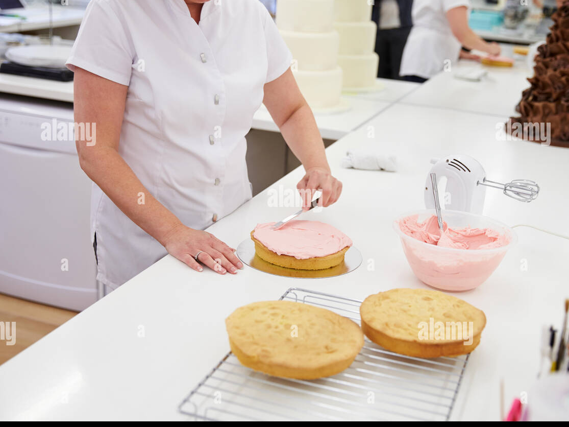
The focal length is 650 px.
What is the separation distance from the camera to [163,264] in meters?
1.18

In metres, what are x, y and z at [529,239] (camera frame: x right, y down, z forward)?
(0.53, 0.06, 1.39)

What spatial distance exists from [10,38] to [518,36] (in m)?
2.66

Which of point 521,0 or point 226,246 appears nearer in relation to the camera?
point 226,246

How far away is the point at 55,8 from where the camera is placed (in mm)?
4151

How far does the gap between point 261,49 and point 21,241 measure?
1543 mm

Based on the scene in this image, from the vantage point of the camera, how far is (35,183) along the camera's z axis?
8.11 ft

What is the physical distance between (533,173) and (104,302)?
1343 millimetres

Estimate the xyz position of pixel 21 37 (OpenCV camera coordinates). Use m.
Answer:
(-1.22, -0.82, 3.08)

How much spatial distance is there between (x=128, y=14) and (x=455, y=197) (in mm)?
754

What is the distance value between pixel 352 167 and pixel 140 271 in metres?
0.67

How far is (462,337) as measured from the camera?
2.90 ft

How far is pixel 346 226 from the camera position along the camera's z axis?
1.41 m

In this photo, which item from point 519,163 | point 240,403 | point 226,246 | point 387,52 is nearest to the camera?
point 240,403

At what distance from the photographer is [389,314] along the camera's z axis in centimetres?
94

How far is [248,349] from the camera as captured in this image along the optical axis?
0.84 m

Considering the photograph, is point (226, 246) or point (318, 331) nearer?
point (318, 331)

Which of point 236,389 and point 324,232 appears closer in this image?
point 236,389

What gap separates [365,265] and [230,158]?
0.44 m

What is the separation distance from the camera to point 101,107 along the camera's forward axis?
1250mm

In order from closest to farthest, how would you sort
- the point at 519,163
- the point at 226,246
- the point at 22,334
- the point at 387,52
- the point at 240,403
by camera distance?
the point at 240,403
the point at 226,246
the point at 519,163
the point at 22,334
the point at 387,52

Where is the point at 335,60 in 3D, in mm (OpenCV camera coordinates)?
(190, -573, 2457)

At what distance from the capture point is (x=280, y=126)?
1.66 meters
